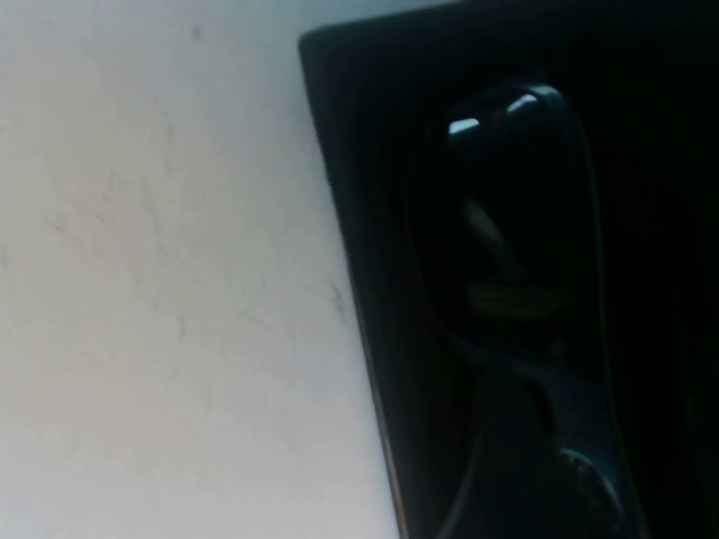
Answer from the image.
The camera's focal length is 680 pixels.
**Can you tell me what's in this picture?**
A glossy, dark, curved object lies against a black shape with a rounded corner, next to a pale surface with faint marks.

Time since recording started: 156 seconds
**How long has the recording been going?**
The recording has been going for 156 seconds.

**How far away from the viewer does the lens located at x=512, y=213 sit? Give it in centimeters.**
16.1

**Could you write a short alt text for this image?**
Dim close-up of a shiny dark object on black beside a scuffed, whitish surface.

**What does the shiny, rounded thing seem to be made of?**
It looks like glossy plastic, though the dim picture makes it hard to be certain.

